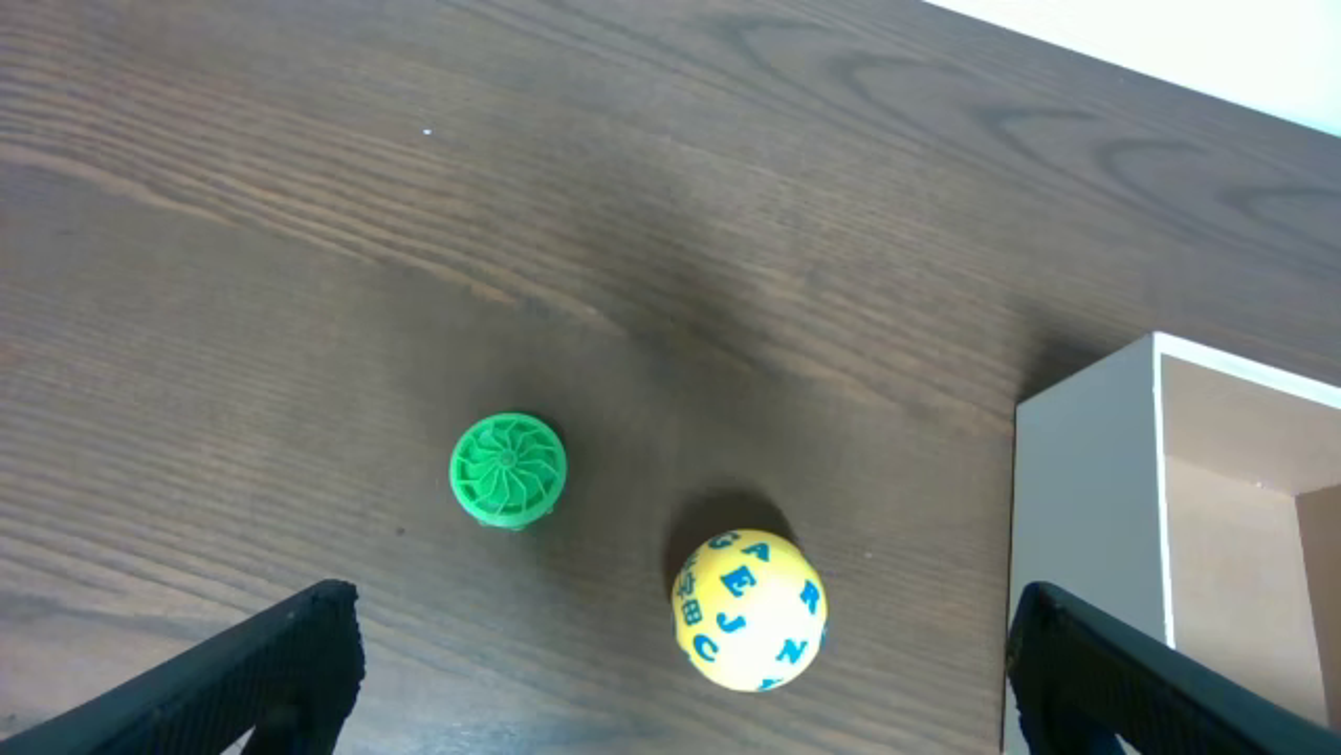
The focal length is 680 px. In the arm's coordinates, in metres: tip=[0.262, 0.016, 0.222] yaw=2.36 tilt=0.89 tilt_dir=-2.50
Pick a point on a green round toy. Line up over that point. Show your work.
Green round toy: at (510, 460)
Where the gripper would land: (575, 661)
Gap right in the picture: about -0.036 m
Gap up in the picture: about 0.084 m
Picture right, in the arm's axes = (cos(yaw), sin(yaw)) = (cos(2.36), sin(2.36)) = (-0.710, 0.704)
Picture up, in the arm's axes = (-sin(yaw), cos(yaw)) = (-0.704, -0.710)
Move = gap right * picture right + gap up * picture up = -0.036 * (-0.710, 0.704) + 0.084 * (-0.704, -0.710) = (-0.034, -0.085) m
New position = tip + move = (0.262, 0.016) + (-0.034, -0.085) = (0.228, -0.069) m
Distance to move = sqrt((-0.034)^2 + (-0.085)^2) = 0.092 m
Lined up before moving (within 0.02 m)? 0.092 >= 0.02, so no
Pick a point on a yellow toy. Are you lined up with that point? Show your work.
Yellow toy: at (751, 609)
Where the gripper would land: (575, 661)
Gap right in the picture: about 0.063 m
Gap up in the picture: about 0.019 m
Picture right, in the arm's axes = (cos(yaw), sin(yaw)) = (cos(2.36), sin(2.36)) = (-0.710, 0.704)
Picture up, in the arm's axes = (-sin(yaw), cos(yaw)) = (-0.704, -0.710)
Move = gap right * picture right + gap up * picture up = 0.063 * (-0.710, 0.704) + 0.019 * (-0.704, -0.710) = (-0.058, 0.031) m
New position = tip + move = (0.262, 0.016) + (-0.058, 0.031) = (0.204, 0.047) m
Distance to move = sqrt((-0.058)^2 + 0.031^2) = 0.066 m
Lined up (within 0.02 m)? 0.066 >= 0.02, so no
